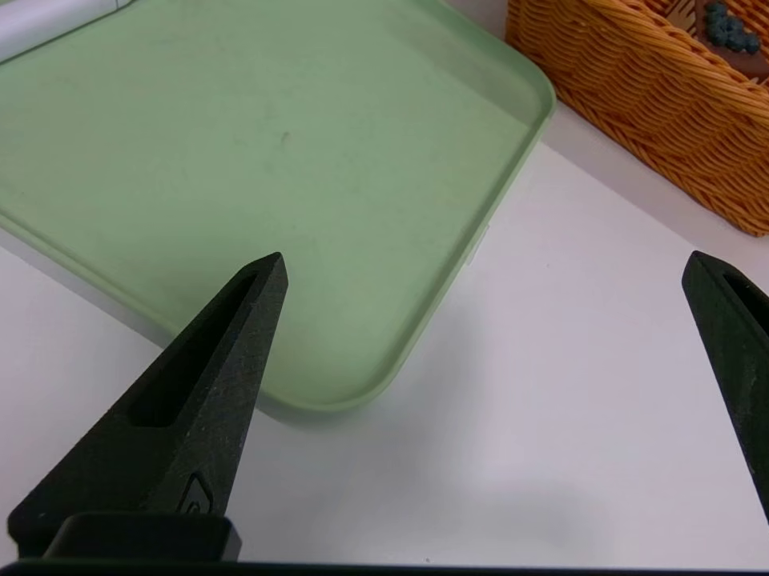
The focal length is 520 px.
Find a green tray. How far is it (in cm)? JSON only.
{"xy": [219, 133], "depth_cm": 24.6}
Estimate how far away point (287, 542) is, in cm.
18.2
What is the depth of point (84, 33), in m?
0.246
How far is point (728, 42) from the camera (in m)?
0.337
